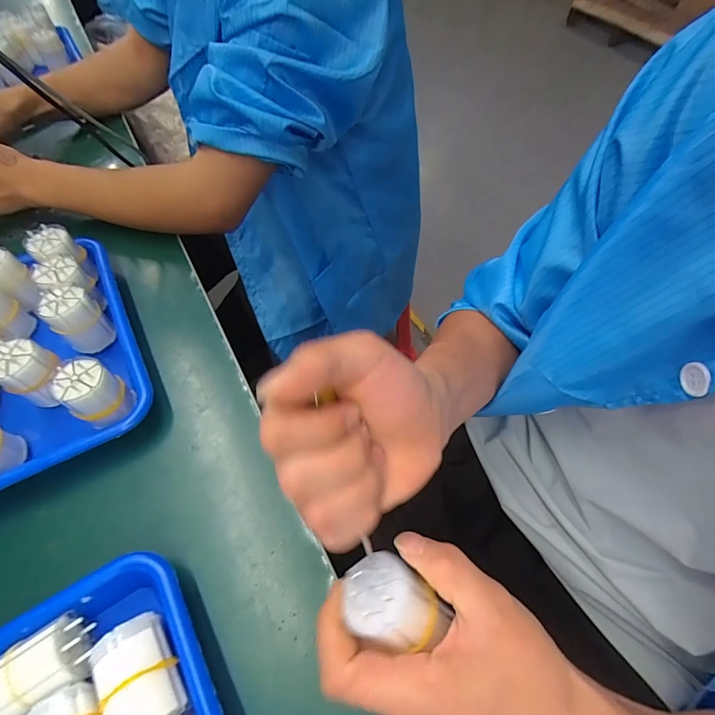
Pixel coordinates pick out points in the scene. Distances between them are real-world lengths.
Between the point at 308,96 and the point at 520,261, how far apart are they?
0.817ft

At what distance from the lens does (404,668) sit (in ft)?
0.60

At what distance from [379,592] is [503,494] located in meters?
0.25

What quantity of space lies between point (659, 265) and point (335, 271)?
1.606 feet

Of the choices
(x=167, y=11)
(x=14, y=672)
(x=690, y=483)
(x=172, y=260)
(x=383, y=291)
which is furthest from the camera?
(x=383, y=291)

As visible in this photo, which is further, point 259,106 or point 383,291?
point 383,291

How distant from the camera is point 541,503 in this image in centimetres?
38.1

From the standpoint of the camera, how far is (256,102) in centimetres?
35.0

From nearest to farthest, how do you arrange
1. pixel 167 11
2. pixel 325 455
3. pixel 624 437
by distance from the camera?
pixel 325 455
pixel 624 437
pixel 167 11

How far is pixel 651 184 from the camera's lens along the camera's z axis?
0.21m

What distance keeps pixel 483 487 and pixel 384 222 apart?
43.7 cm

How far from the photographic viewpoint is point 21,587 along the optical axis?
278 mm

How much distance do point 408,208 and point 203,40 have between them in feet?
1.19

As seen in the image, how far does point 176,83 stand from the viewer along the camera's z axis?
45.6cm

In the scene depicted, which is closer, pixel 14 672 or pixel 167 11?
pixel 14 672

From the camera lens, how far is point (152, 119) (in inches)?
57.54

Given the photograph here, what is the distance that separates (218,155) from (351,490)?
36.4 centimetres

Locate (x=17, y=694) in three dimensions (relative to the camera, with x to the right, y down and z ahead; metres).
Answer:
(-0.188, 0.187, 0.217)

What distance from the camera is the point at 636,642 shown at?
33.8 centimetres

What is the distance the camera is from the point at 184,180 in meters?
0.41

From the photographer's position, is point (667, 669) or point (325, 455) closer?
point (325, 455)

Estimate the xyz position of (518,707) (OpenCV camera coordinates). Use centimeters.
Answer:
(7.5, 16.2, 18.2)

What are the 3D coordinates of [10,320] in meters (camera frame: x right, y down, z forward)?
(-0.324, -0.035, 0.366)
